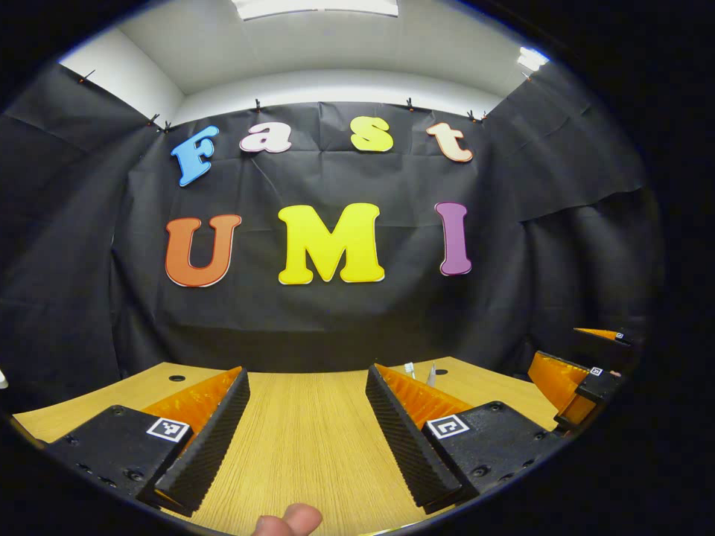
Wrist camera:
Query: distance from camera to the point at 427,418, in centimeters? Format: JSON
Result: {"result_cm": 8.3}
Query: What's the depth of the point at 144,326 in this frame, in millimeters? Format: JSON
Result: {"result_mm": 468}
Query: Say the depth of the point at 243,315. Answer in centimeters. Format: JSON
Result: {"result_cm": 53.6}
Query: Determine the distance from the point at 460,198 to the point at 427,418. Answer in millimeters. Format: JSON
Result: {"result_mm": 721}
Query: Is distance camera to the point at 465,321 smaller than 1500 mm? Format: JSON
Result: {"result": true}
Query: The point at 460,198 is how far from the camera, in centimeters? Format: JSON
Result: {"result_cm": 66.3}
